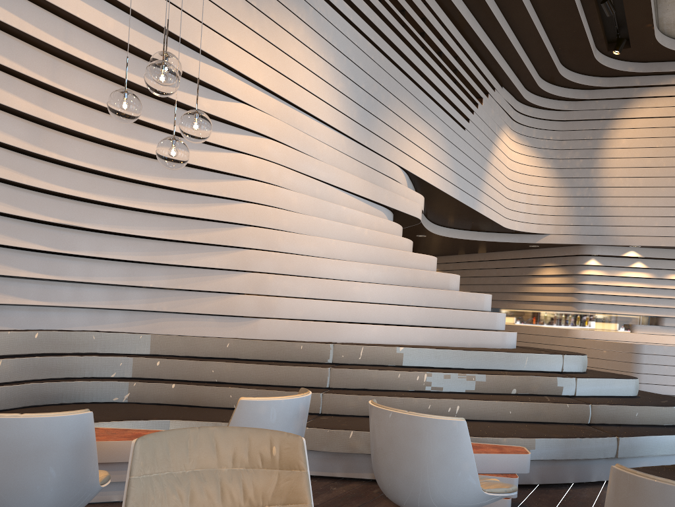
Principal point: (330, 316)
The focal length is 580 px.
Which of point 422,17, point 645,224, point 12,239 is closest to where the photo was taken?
point 12,239

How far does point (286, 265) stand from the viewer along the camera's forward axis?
476 centimetres

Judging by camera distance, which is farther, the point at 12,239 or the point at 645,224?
the point at 645,224

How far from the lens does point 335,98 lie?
543 centimetres

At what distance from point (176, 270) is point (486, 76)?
7.02 m

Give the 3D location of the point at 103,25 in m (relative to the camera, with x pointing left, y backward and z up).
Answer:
(1.31, -3.35, 1.68)

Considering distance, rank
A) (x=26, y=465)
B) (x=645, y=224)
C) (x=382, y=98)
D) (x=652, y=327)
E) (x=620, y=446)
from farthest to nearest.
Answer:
1. (x=652, y=327)
2. (x=645, y=224)
3. (x=382, y=98)
4. (x=620, y=446)
5. (x=26, y=465)

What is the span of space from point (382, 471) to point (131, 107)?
7.12 ft

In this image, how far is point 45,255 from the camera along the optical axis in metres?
3.88

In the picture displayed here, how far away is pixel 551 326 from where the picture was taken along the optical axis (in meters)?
12.6

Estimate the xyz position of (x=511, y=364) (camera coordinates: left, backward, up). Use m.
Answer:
(-1.61, -5.17, -0.42)

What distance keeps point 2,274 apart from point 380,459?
8.53 ft

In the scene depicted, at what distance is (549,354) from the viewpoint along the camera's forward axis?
529 centimetres

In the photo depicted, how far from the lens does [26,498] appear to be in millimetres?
2029

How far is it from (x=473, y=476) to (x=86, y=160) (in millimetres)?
2991

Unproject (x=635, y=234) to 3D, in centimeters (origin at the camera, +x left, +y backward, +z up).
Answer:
(-560, -1069, 151)

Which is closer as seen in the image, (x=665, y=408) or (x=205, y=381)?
(x=205, y=381)

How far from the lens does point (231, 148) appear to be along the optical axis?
14.4 feet

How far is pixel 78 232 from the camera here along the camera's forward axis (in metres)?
3.96

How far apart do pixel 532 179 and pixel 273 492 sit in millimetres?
10487

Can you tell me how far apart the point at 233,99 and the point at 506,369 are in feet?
10.5

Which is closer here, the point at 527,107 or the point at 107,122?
the point at 107,122

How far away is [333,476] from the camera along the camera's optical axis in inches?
160
